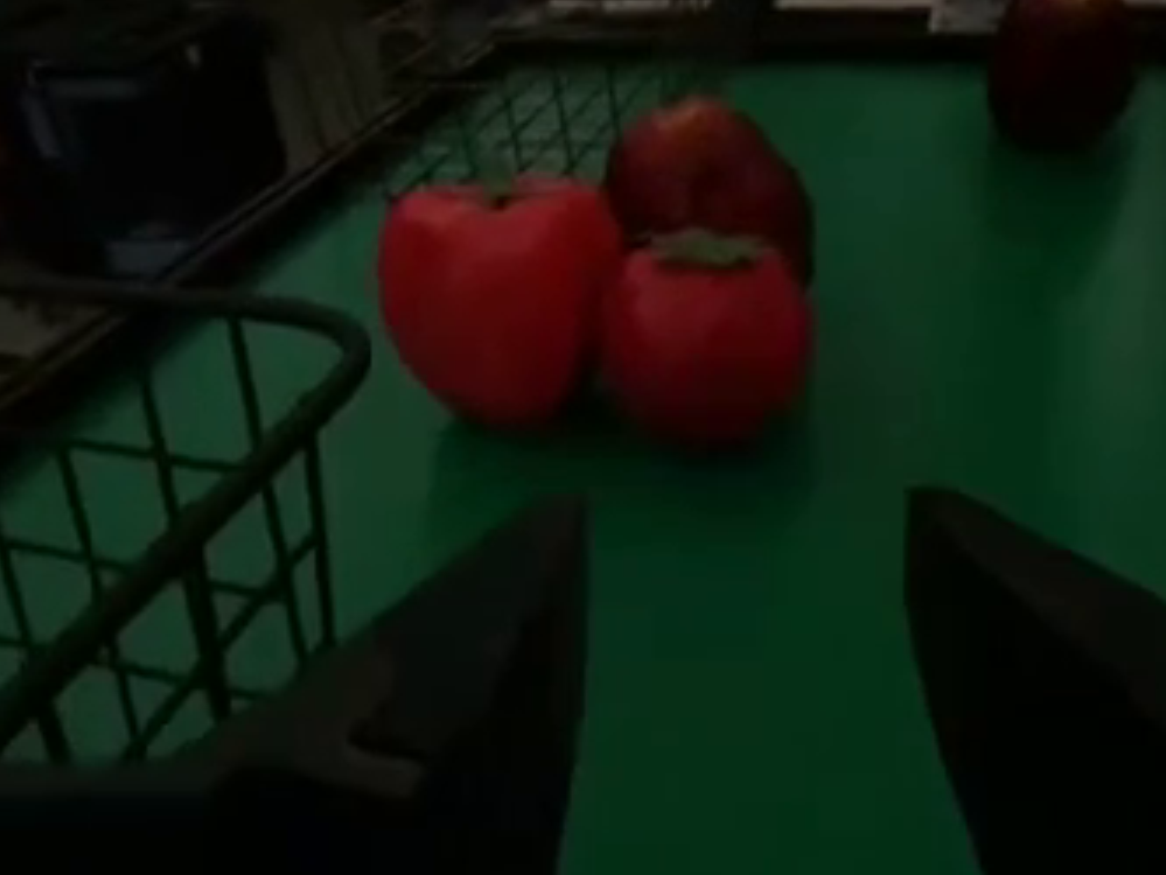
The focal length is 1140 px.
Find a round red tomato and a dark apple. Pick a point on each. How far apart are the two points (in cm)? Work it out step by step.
Round red tomato: at (498, 257), depth ≈ 34.1 cm
Dark apple: at (1059, 71), depth ≈ 52.9 cm
Difference across the image ≈ 25.7 cm
Depth difference = 52.9 − 34.1 = 18.8 cm
Straight-line distance = √(difference across the image² + depth difference²) = √(25.7² + 18.8²) = 31.8 cm
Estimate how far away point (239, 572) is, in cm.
32.7
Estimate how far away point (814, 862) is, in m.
0.230
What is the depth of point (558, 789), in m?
0.089
